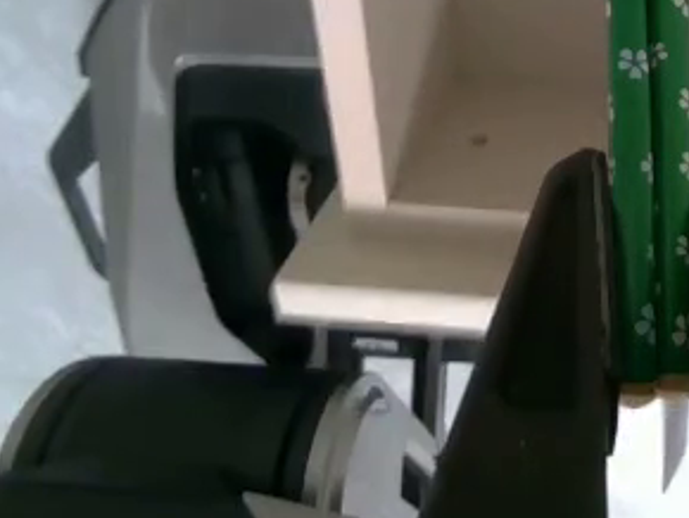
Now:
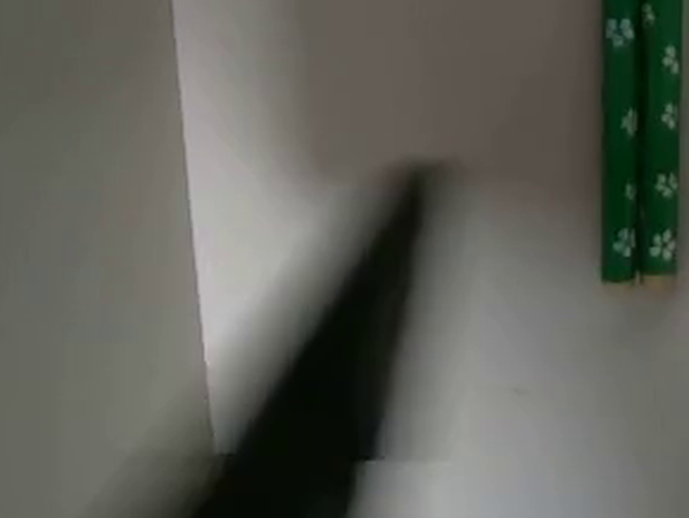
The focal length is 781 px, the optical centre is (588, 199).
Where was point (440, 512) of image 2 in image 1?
out of view
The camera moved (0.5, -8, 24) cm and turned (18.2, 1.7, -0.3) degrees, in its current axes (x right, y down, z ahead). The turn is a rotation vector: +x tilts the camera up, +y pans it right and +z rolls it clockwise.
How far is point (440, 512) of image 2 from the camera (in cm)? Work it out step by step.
Match in image 1: out of view, so can't triangulate
Depth by eye ≈ 17.8 cm
